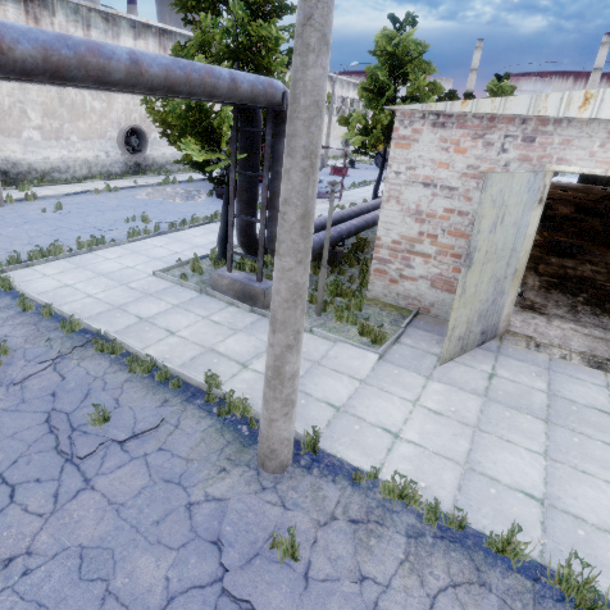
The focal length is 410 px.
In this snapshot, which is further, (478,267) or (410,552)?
(478,267)

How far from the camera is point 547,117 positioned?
28.1 ft

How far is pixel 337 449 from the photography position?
21.1 feet

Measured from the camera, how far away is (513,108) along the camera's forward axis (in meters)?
8.56

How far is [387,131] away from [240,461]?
19.7 metres

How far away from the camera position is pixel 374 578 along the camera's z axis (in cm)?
478

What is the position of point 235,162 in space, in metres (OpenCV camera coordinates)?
(-1.73, -3.52, 9.66)

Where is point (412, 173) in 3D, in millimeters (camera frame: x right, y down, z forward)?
(2624, -3298, 10188)

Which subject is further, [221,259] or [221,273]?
[221,259]

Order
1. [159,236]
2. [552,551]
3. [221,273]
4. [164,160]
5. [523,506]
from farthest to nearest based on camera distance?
[164,160] → [159,236] → [221,273] → [523,506] → [552,551]

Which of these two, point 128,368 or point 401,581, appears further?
point 128,368

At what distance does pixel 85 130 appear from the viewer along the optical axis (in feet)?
77.6

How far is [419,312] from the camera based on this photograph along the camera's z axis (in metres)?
11.3

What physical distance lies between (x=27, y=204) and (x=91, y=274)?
10.3m

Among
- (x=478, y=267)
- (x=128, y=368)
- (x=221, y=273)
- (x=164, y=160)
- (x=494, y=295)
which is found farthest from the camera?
(x=164, y=160)

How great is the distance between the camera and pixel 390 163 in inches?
408

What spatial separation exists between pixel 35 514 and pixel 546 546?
6.10 meters

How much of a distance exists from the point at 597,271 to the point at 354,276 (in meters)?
9.69

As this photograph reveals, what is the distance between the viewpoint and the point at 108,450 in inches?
229

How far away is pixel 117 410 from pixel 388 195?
8.03 metres

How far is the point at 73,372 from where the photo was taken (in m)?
7.27

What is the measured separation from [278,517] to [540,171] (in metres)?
7.89

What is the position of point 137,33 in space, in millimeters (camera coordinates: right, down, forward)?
(-11002, -17831, 24647)
